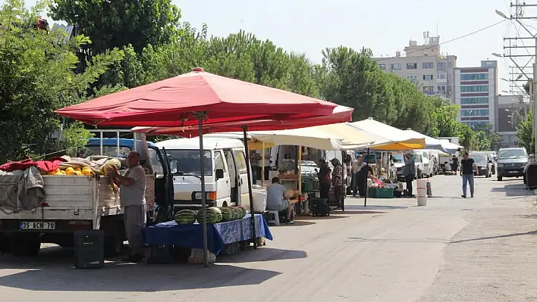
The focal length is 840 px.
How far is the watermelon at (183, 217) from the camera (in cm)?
1348.4
